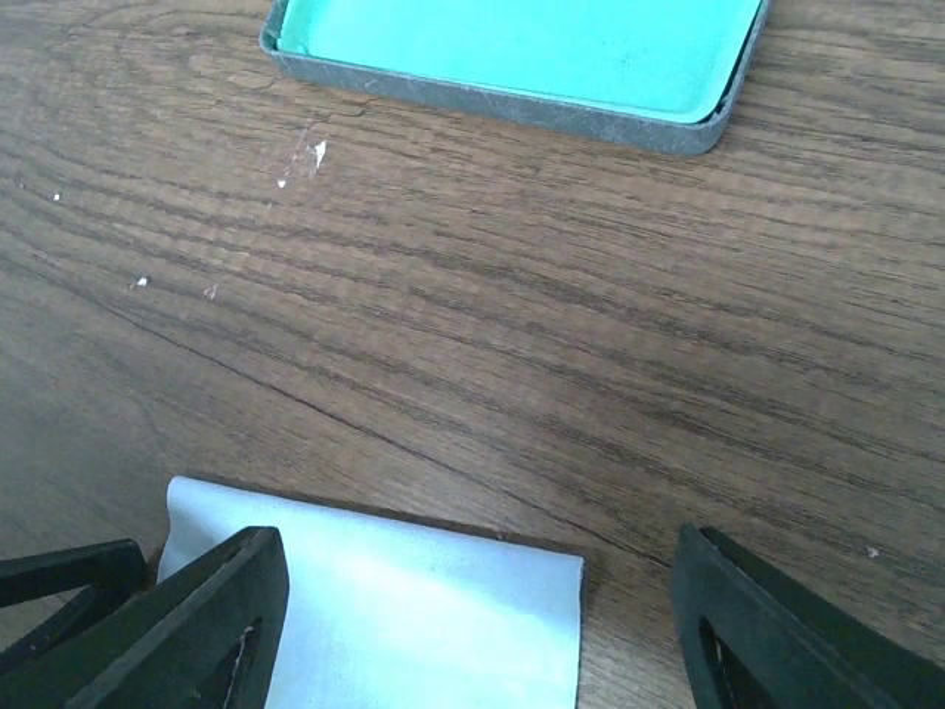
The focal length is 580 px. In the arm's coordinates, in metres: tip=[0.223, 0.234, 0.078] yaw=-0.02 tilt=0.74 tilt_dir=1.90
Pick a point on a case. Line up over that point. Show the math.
Case: pixel (517, 37)
Spot straight below the gripper: (549, 539)
Error right in the image ≈ -0.005 m
Error up in the image ≈ 0.159 m
Image right, in the arm's axes = (cos(yaw), sin(yaw)) = (cos(-0.02), sin(-0.02)) = (1.000, -0.020)
Image up, in the arm's axes = (-sin(yaw), cos(yaw)) = (0.020, 1.000)
Move = error right × image right + error up × image up = -0.005 × (1.000, -0.020) + 0.159 × (0.020, 1.000) = (-0.002, 0.159) m
Goal = tip + move = (0.223, 0.234) + (-0.002, 0.159) = (0.221, 0.393) m
Distance to move = √((-0.002)² + 0.159²) = 0.159 m
Lined up already (within 0.02 m)? 0.159 ≥ 0.02, so no
